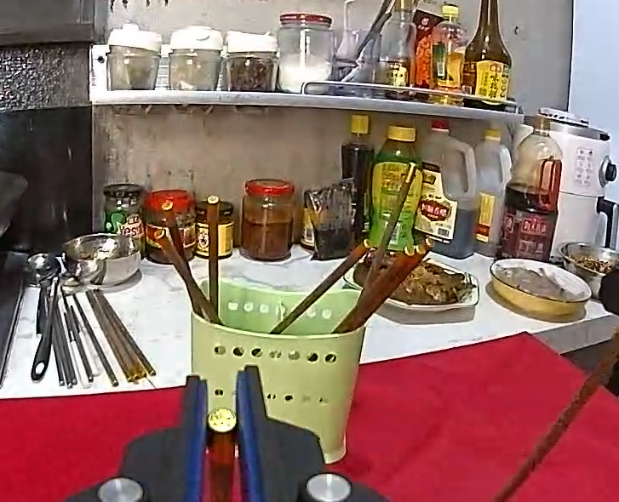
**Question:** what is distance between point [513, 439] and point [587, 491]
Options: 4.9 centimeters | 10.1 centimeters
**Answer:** 10.1 centimeters

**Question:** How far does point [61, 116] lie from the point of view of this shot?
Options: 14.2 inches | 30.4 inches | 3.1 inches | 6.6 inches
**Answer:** 30.4 inches

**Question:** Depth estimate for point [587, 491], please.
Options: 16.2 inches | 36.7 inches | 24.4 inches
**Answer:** 16.2 inches

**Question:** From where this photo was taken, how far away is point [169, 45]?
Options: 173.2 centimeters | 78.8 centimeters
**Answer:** 78.8 centimeters

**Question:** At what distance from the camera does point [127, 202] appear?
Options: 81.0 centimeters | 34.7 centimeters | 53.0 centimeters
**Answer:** 81.0 centimeters

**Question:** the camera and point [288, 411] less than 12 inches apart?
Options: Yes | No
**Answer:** No

